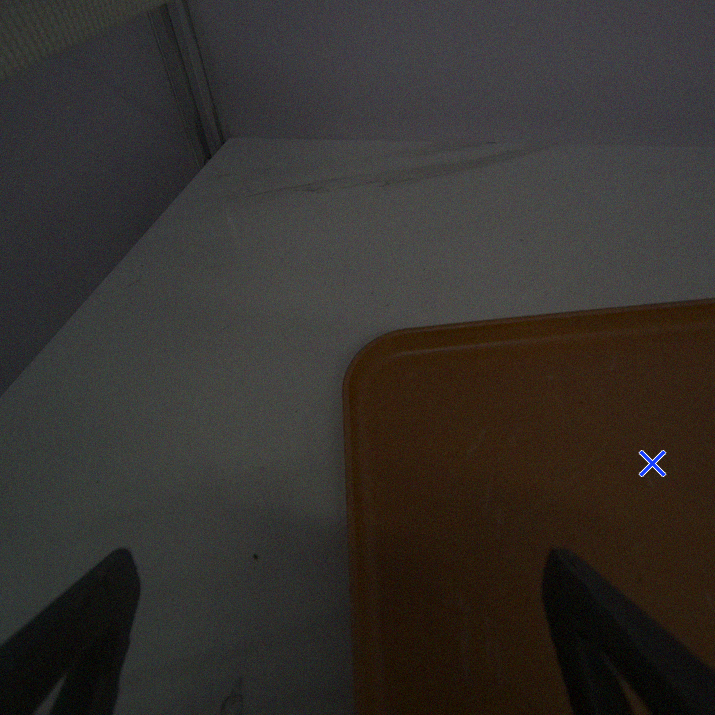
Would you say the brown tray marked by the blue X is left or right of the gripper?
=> right
